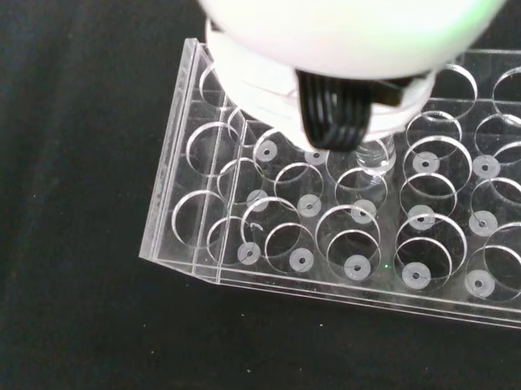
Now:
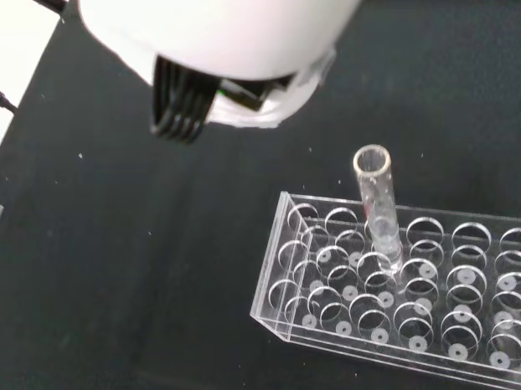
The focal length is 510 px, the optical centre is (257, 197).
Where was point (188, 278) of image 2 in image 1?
[59, 198]
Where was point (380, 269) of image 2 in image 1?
[358, 164]
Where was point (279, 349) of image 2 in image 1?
[204, 296]
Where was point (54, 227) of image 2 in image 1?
out of view
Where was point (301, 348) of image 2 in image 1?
[238, 291]
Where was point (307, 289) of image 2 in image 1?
[243, 204]
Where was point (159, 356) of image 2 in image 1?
[21, 320]
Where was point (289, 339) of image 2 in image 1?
[218, 282]
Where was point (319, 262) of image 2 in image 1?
[259, 160]
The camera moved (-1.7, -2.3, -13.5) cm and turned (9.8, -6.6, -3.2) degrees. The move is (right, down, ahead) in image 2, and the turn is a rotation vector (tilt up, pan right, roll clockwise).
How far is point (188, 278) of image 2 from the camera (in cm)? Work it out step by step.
Same point in image 1: (59, 198)
Lens distortion: small
With the camera's turn undone = (59, 198) rotated by (-9.8, 6.6, 3.2) degrees = (120, 275)
Disparity in x = 120 − 188 = -68 px
Pixels from centre = 120 − 257 = -137 px
Depth = (focal length × move right − pixels from centre × move ahead) / disparity = (510 × (-1.7) − (-137) × (-13.5)) / (-68) = (-867 − 1849.5) / (-68) = -2716.5 / (-68) = 39.9 cm
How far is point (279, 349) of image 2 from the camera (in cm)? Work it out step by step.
Same point in image 1: (204, 296)
Lens distortion: small
With the camera's turn undone = (204, 296) rotated by (-9.8, 6.6, 3.2) degrees = (254, 388)
Disparity in y = 388 − 349 = 39 px
Pixels from centre = 388 − 197 = 191 px
Depth = (focal length × move down − pixels from centre × move ahead) / disparity = (510 × (-2.3) − 191 × (-13.5)) / 39 = (-1173 − (-2578.5)) / 39 = 1405.5 / 39 = 36.0 cm
